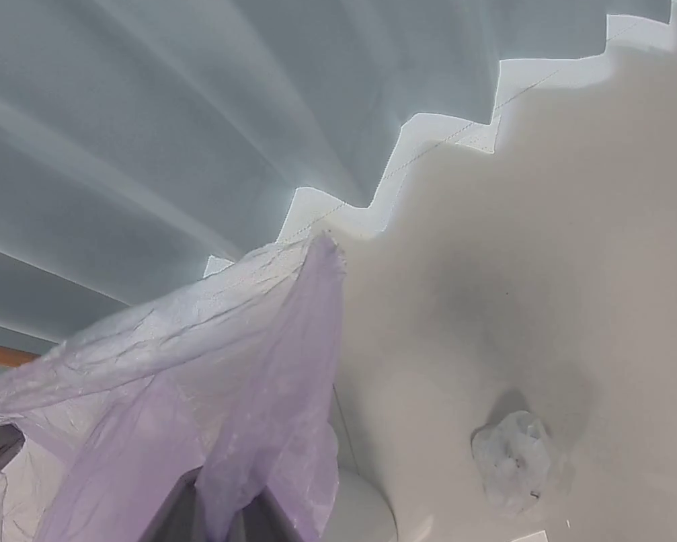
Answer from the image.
Say how far the point at 538,220 is from the point at 240,228.
[A] 73.7 centimeters
[B] 22.9 centimeters
[C] 41.1 centimeters
C
Say how far the point at 430,255 is from the point at 93,173.
[A] 67.8 centimeters
[B] 28.8 centimeters
[C] 44.2 centimeters
[D] 104.2 centimeters
C
Say how far the point at 352,209 is from the point at 16,261.
[A] 23.8 centimeters
[B] 35.2 centimeters
[C] 52.1 centimeters
C
Determine whether the point at 352,209 or the point at 93,173 is closer to the camera.
[A] the point at 93,173
[B] the point at 352,209
A
what depth is the point at 538,220 at
[A] 160.4 centimeters
[B] 104.6 centimeters
[C] 44.5 centimeters
[D] 68.2 centimeters
C
